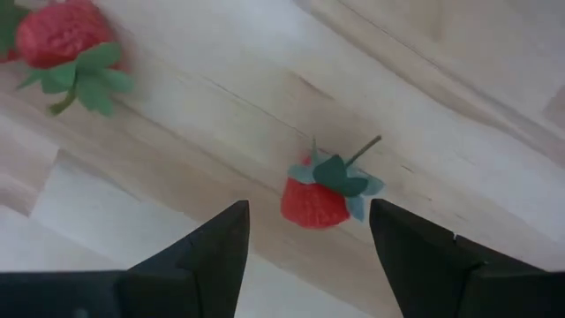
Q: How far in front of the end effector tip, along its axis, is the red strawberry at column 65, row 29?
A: 0.016 metres
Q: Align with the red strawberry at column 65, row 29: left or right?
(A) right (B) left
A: (B)
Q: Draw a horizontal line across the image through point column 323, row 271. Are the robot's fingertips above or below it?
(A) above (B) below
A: (A)
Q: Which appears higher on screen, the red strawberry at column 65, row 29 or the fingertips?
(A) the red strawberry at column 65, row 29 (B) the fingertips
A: (A)
